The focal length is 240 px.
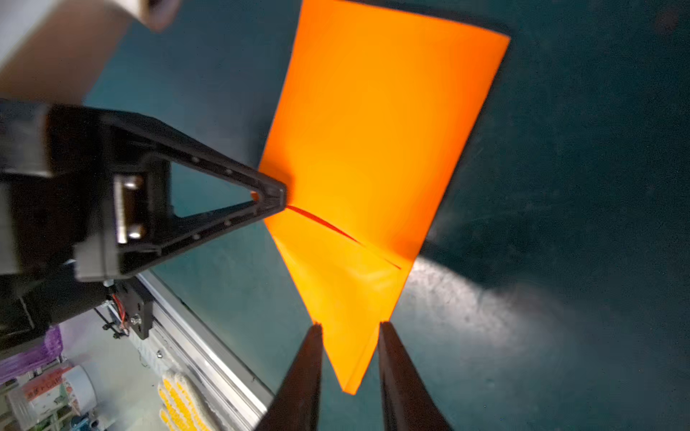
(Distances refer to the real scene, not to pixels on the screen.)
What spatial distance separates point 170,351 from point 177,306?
7.4 cm

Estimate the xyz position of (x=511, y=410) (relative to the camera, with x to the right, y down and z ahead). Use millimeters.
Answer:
(80, 96, 117)

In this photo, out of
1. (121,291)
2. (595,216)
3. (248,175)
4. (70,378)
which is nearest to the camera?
(595,216)

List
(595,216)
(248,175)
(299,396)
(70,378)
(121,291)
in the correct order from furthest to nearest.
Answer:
(70,378), (121,291), (248,175), (595,216), (299,396)

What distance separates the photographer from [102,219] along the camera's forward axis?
96 mm

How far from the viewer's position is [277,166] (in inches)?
5.97

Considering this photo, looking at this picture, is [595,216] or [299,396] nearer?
[299,396]

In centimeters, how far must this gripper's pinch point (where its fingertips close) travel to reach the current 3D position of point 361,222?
5.5

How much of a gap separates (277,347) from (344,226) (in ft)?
0.420

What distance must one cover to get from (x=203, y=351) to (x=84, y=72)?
276 mm

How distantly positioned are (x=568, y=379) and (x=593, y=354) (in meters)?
0.016

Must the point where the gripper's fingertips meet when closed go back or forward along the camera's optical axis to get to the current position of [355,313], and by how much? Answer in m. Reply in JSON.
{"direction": "forward", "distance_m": 0.055}

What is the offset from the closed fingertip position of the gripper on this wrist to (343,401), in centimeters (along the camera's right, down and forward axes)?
(-0.1, 8.3, 7.7)

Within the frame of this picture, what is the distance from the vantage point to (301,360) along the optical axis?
0.074 meters

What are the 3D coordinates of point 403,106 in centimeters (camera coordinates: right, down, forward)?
(2.6, -4.0, 11.1)

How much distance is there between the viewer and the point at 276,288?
0.182 m

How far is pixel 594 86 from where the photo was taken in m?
0.083

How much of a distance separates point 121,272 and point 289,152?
0.094 metres

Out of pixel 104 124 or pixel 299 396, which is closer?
pixel 299 396

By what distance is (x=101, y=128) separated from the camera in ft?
0.299

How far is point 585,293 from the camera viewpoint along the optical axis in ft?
0.311

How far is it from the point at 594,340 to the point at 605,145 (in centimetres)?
7.2

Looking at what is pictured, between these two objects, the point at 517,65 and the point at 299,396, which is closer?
the point at 299,396

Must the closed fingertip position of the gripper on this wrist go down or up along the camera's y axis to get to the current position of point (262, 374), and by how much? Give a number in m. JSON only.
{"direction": "down", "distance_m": 0.095}

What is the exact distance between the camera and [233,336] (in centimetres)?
22.6

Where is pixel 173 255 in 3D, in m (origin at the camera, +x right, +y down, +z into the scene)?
(-0.086, 0.025, 0.119)

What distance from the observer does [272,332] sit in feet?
0.641
